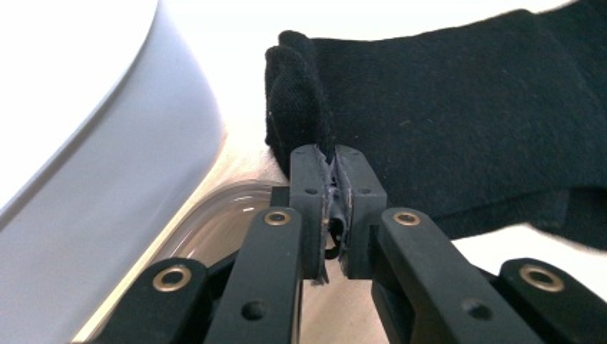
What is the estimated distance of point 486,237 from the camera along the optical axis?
0.105 m

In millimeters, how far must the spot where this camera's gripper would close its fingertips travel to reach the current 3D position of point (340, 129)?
25

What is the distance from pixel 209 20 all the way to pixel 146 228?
100 mm

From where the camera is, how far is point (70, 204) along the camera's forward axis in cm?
6.2

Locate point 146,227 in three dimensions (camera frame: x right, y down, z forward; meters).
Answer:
(-0.053, 0.019, 0.105)

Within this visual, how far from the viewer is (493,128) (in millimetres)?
114

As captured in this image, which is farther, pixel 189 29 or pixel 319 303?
pixel 189 29

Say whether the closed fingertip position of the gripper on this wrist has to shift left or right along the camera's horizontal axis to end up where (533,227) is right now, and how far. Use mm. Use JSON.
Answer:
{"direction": "right", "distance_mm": 70}

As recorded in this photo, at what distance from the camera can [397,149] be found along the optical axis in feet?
0.374

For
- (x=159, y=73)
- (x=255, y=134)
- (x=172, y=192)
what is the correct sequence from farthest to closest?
(x=255, y=134)
(x=172, y=192)
(x=159, y=73)

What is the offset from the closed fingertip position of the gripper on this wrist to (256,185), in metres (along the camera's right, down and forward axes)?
(-0.029, -0.002, 0.014)

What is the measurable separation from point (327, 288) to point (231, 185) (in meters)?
0.056

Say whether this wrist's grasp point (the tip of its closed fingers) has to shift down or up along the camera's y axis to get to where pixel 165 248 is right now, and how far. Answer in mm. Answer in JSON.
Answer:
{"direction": "down", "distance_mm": 22}

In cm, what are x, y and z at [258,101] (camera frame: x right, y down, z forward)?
(-2.0, -3.1, 13.7)

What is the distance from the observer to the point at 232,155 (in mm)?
131

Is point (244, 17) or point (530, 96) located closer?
point (530, 96)

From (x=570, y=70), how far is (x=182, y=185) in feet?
0.510

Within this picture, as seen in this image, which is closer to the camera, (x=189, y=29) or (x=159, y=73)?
(x=159, y=73)

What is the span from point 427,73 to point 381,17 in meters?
0.040

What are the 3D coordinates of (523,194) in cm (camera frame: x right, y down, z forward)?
(7.4, 0.7, 10.4)

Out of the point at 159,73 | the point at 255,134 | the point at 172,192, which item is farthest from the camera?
the point at 255,134

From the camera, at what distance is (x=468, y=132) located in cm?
11.4

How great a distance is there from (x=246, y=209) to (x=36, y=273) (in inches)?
2.70

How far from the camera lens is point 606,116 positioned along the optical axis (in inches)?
4.55

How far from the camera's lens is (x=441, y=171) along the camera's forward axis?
0.356ft

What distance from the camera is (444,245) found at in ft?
0.210

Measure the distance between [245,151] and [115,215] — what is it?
60mm
